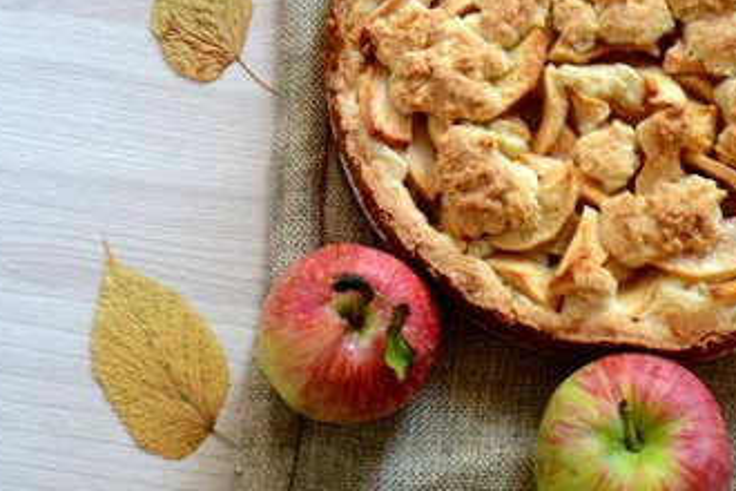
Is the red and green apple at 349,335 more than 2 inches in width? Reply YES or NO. YES
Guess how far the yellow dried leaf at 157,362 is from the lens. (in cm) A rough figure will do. 81 centimetres
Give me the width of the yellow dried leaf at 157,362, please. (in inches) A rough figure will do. 2 inches
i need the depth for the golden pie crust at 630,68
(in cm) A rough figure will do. 81 centimetres
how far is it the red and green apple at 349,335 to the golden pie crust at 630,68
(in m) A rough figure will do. 0.17 metres
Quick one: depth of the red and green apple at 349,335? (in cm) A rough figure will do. 76 centimetres
